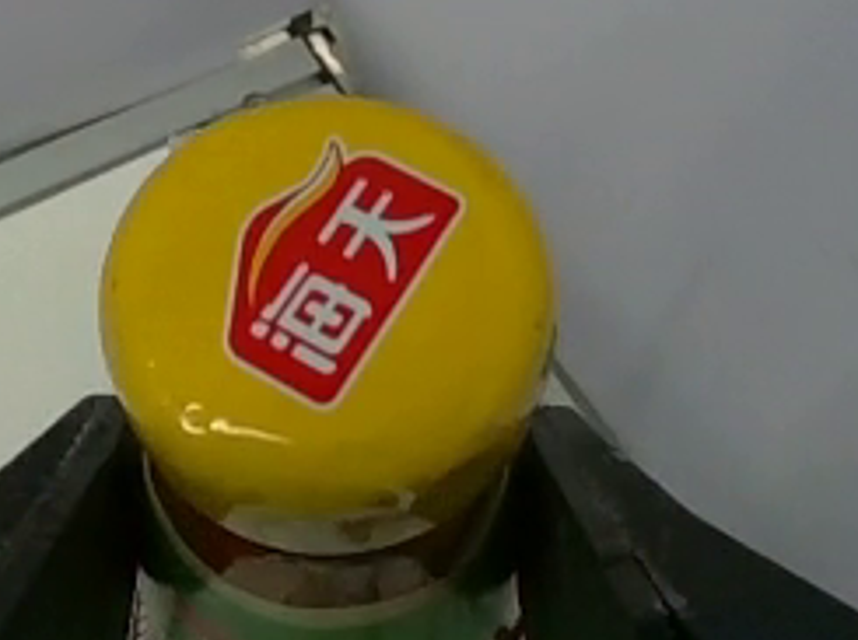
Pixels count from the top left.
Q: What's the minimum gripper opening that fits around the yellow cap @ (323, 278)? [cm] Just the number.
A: 3.7
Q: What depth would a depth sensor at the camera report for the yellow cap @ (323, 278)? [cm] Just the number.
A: 11.1
